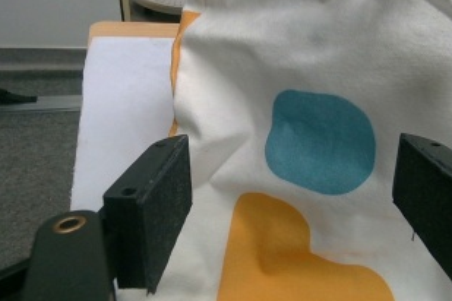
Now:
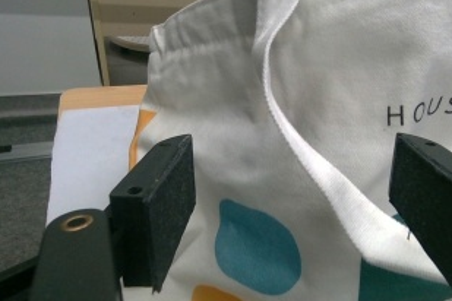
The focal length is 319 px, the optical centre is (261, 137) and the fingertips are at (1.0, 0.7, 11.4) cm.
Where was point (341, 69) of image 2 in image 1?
out of view
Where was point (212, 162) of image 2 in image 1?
[273, 46]
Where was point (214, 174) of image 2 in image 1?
[274, 59]
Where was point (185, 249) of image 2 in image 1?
[228, 156]
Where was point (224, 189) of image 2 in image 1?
[285, 75]
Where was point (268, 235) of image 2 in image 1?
[335, 128]
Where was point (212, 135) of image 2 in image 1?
[272, 20]
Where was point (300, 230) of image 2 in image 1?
[382, 109]
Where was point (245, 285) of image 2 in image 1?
[301, 187]
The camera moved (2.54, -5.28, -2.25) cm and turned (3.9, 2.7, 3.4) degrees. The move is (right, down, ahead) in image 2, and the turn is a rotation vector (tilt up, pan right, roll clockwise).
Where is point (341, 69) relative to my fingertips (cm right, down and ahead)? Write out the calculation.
In image 1: out of view, so can't triangulate
Depth by eye ≈ 15.0 cm
Right of the camera = (x - centre x) · depth / focal length = (341 - 261) · 15.0 / 319 = 3.8 cm
Down from the camera = (y - centre y) · depth / focal length = (69 - 137) · 15.0 / 319 = -3.2 cm
From the fingertips = (right, down, depth) - fingertips = (3.8, -3.2, 15.0) - (1.0, 0.7, 11.4) = (2.8, -3.9, 3.6) cm
Between the fingers? no
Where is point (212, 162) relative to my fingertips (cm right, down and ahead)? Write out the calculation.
In image 1: (273, 46)
Lens distortion: small
Corrected for the turn = (273, 46) rotated by (-3.9, -2.7, -3.4) degrees = (253, 69)
Disparity in y = 69 - 162 = -93 px
Pixels from centre = 69 - 137 = -68 px
Depth = (focal length · move down - pixels from centre · move ahead) / disparity = (319 · (-5.28) - (-68) · (-2.25)) / (-93) = (-1684.32 - 153) / (-93) = -1837.32 / (-93) = 19.8 cm
Right of the camera = (x - centre x) · depth / focal length = (212 - 261) · 19.8 / 319 = -3.0 cm
Down from the camera = (y - centre y) · depth / focal length = (162 - 137) · 19.8 / 319 = 1.6 cm
From the fingertips = (right, down, depth) - fingertips = (-3.0, 1.6, 19.8) - (1.0, 0.7, 11.4) = (-4.0, 0.9, 8.4) cm
Between the fingers? no
